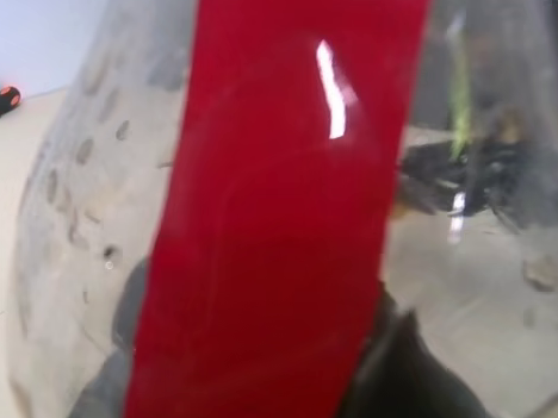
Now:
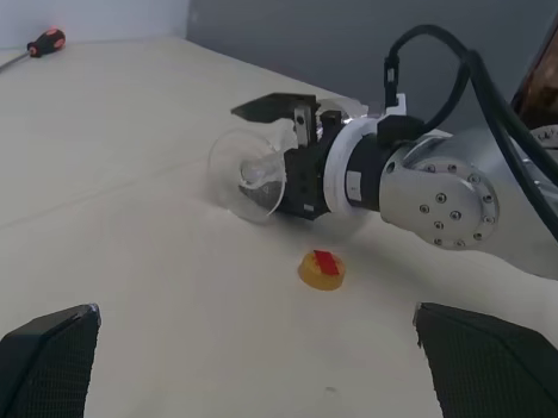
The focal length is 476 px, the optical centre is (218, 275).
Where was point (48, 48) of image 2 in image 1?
[5, 107]
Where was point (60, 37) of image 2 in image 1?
[15, 94]
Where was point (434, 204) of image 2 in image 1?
moved
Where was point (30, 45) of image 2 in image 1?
out of view
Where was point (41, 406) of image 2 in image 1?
on the gripper
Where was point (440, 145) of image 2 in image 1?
moved
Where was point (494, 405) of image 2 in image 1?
on the gripper
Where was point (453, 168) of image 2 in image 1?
moved
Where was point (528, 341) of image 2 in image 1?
on the gripper
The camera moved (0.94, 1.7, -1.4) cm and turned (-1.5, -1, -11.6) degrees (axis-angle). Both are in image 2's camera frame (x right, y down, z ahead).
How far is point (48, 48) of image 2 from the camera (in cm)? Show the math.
In image 1: (5, 107)
Lens distortion: small
Corrected for the turn = (5, 107) rotated by (1.5, 1, 11.6) degrees = (52, 55)
Shift in y = 55 - 48 = 7 px, too small to triangulate
Estimated depth ≈ 67.0 cm
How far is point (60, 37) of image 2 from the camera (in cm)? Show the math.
In image 1: (15, 94)
Lens distortion: small
Corrected for the turn = (15, 94) rotated by (1.5, 1, 11.6) degrees = (64, 44)
Shift in y = 44 - 37 = 7 px, too small to triangulate
Estimated depth ≈ 69.2 cm
